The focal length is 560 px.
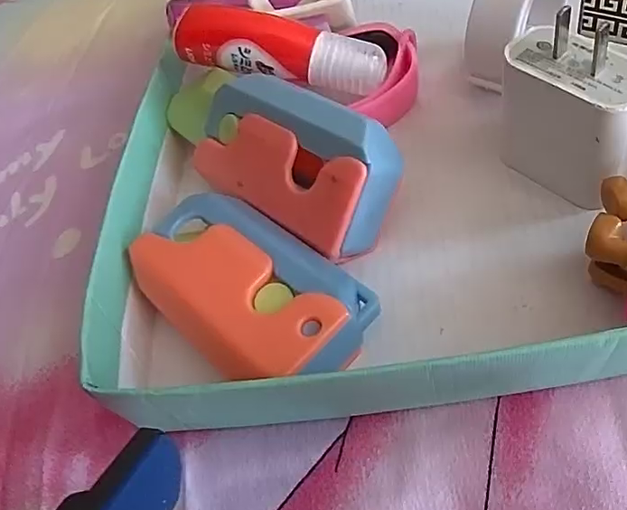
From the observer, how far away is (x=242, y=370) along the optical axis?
0.134m

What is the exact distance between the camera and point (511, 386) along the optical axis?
122mm

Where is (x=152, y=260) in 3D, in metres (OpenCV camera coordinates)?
(-0.047, 0.001, 0.157)

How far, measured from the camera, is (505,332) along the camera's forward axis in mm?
140

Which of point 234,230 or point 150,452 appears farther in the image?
point 234,230

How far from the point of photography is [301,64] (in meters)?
0.179

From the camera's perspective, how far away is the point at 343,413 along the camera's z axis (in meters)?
0.131

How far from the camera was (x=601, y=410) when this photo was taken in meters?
0.122

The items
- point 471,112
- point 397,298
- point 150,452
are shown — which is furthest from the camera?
point 471,112

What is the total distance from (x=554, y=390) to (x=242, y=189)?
0.357ft

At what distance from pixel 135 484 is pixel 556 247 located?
0.127 m

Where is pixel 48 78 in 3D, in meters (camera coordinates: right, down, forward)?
(-0.162, -0.104, 0.295)

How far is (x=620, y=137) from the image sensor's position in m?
0.131

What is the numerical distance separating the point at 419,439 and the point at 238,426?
0.047 metres

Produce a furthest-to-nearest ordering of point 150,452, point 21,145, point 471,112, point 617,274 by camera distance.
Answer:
point 21,145
point 471,112
point 617,274
point 150,452

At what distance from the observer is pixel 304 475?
5.20 inches

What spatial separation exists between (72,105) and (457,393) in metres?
0.243

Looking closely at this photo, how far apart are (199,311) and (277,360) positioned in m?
0.028

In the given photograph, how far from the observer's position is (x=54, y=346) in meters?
0.174

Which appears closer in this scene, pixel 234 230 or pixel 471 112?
pixel 234 230

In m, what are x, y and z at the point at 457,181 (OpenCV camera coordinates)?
(0.046, -0.024, 0.173)

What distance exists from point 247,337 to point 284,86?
79mm

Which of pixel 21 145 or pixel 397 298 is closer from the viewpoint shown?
pixel 397 298
